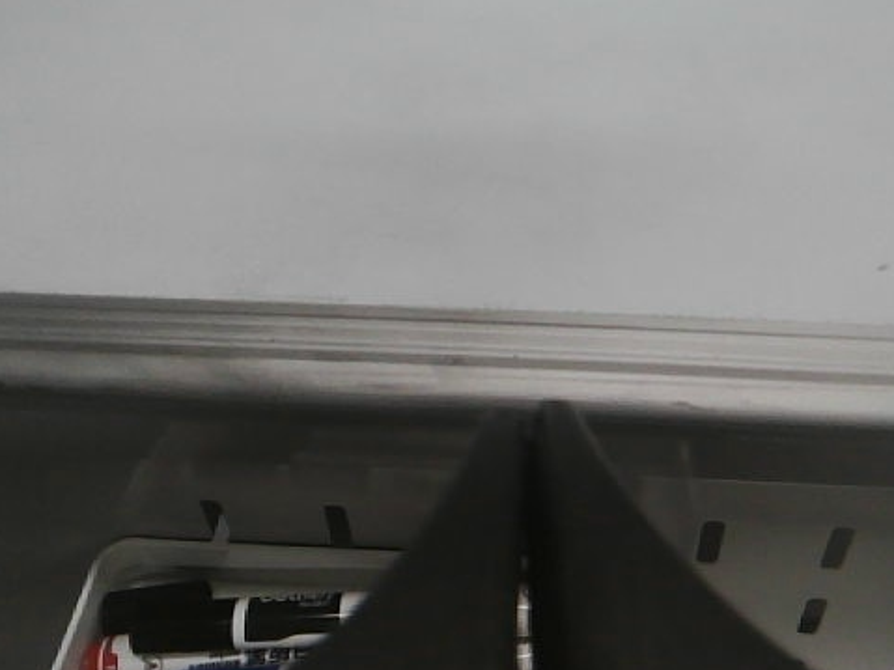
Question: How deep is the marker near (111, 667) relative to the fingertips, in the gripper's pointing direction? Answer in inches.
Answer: Roughly 4.6 inches.

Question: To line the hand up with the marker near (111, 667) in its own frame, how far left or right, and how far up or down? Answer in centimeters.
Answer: To line the gripper up with the marker near (111, 667) in its own frame, it should move 12.7 centimeters to the left and 15.1 centimeters down.

